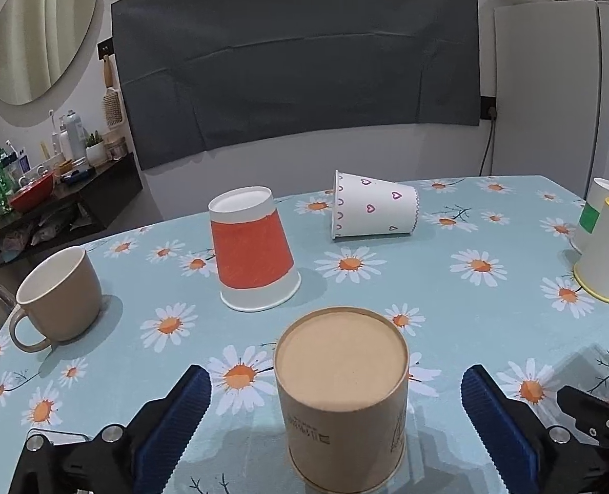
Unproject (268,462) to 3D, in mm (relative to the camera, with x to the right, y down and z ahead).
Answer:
(-24, 123, 150)

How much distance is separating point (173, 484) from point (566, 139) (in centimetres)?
104.1

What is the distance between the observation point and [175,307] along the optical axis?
28.8 centimetres

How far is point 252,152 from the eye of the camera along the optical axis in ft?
3.112

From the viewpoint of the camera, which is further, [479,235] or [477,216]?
[477,216]

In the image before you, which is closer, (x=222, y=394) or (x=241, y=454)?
(x=241, y=454)

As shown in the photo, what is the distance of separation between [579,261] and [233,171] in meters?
0.927

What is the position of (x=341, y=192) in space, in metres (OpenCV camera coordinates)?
(0.037, -0.056, 0.317)

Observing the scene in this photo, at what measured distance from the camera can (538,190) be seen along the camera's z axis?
448 millimetres

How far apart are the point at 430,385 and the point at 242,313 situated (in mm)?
166

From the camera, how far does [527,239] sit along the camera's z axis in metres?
0.313

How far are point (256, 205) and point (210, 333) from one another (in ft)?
0.369

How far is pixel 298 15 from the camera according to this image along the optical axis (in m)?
0.742

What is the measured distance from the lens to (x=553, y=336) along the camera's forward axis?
18.9 cm

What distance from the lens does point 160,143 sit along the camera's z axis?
89.5 centimetres

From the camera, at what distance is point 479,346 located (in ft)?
0.653

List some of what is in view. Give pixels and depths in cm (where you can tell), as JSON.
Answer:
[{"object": "beige mug", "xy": [61, 298]}, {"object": "green-marked cup", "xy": [599, 208]}, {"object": "fridge", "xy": [581, 90]}, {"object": "brown paper cup", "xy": [343, 402], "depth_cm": 9.4}, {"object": "red-banded cup", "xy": [253, 249], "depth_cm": 24.8}, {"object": "cluttered shelf", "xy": [61, 190]}]

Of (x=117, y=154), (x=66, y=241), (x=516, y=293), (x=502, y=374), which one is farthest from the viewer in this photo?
(x=117, y=154)
